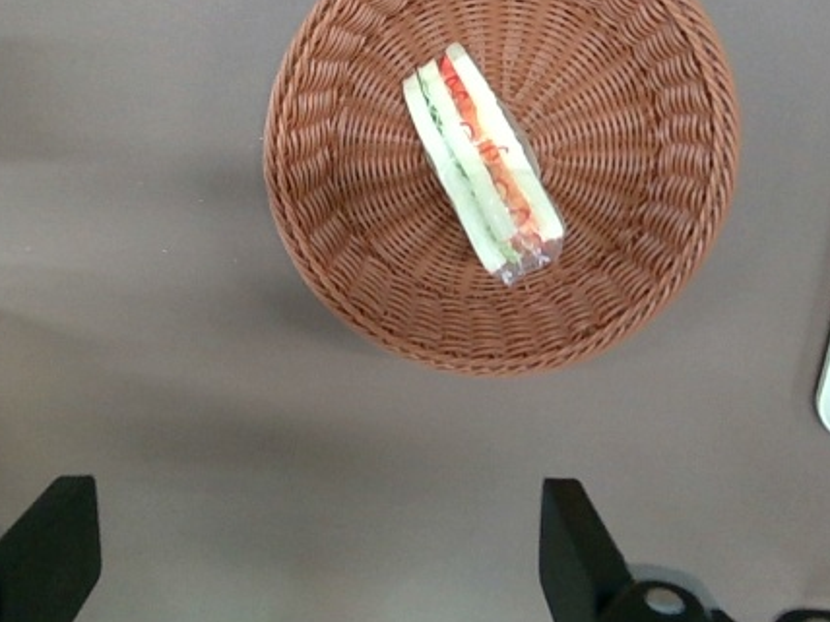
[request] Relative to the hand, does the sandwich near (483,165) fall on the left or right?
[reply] right
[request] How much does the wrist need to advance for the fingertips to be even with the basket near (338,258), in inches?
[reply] 13.9 in
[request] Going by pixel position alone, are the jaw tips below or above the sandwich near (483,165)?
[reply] below
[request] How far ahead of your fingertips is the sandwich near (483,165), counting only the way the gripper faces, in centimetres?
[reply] 28.0 cm
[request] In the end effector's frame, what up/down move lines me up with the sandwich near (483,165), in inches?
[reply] 2.1 in up
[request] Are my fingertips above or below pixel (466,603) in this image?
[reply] above
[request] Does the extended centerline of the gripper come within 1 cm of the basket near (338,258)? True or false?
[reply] false
